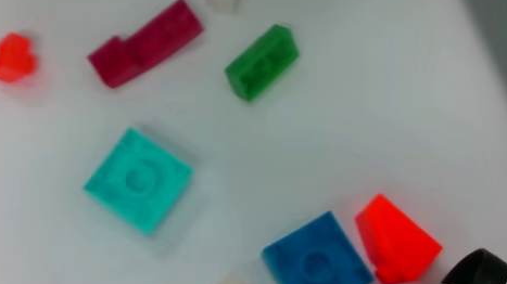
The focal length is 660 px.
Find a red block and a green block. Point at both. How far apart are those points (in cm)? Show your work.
Red block: at (402, 250), depth ≈ 25.9 cm
Green block: at (252, 73), depth ≈ 28.2 cm
Gap in the image plane ≈ 9.3 cm
Depth gap = 28.2 - 25.9 = 2.3 cm
Total distance = √(gap in the image plane² + depth gap²) = √(9.3² + 2.3²) = 9.6 cm
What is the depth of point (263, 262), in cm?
26.6
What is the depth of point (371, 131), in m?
0.286
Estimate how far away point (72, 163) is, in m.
0.276
